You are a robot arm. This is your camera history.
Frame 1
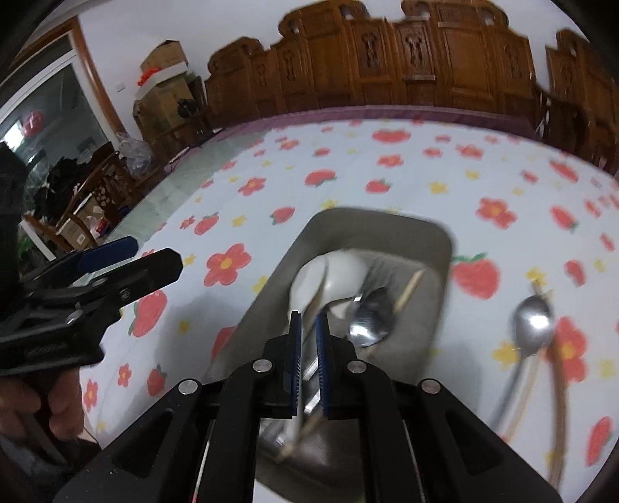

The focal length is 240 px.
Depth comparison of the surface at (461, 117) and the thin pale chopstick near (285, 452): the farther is the surface at (461, 117).
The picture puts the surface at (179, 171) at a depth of 685 mm.
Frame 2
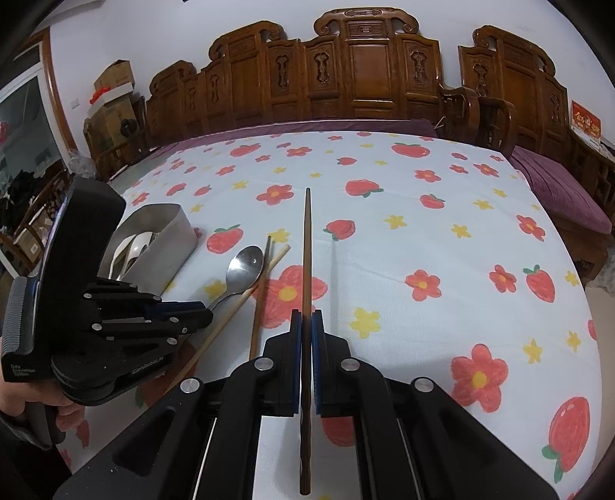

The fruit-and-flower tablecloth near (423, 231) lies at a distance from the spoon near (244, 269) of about 197 mm.
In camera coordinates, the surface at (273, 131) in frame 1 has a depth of 632 mm.
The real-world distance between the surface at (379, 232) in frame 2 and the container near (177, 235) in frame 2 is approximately 230 mm.
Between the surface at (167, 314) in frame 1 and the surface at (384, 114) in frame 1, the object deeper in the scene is the surface at (384, 114) in frame 1.
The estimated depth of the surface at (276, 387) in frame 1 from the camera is 72 mm.
